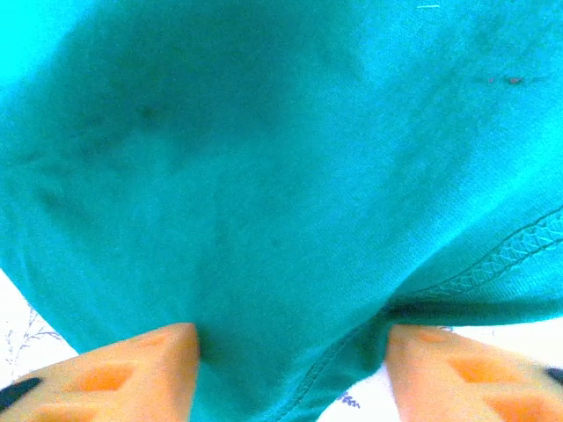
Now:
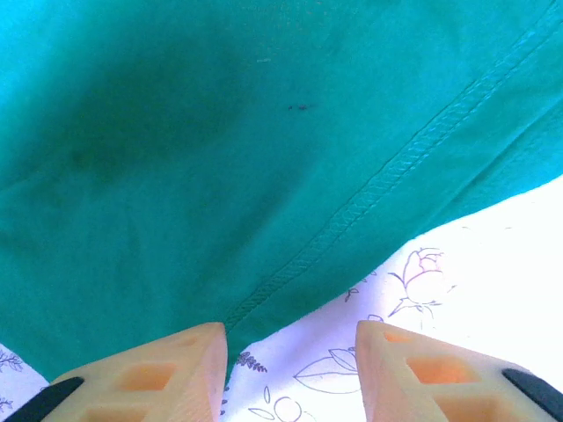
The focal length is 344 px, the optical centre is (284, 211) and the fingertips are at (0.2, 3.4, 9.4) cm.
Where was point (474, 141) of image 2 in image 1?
out of view
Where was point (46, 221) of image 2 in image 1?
[105, 189]
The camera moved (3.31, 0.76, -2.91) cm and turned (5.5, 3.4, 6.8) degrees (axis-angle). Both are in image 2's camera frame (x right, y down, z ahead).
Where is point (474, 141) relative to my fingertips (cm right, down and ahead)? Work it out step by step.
Match in image 1: out of view, so can't triangulate
Depth ≈ 10.0 cm
Right of the camera = (x − centre x) × depth ÷ focal length = (474 − 284) × 10.0 ÷ 344 = 5.5 cm
Down from the camera = (y − centre y) × depth ÷ focal length = (141 − 211) × 10.0 ÷ 344 = -2.0 cm
Offset = (right, down, depth) − fingertips = (5.5, -2.0, 10.0) − (0.2, 3.4, 9.4) = (5.3, -5.4, 0.6) cm
Between the fingers? no
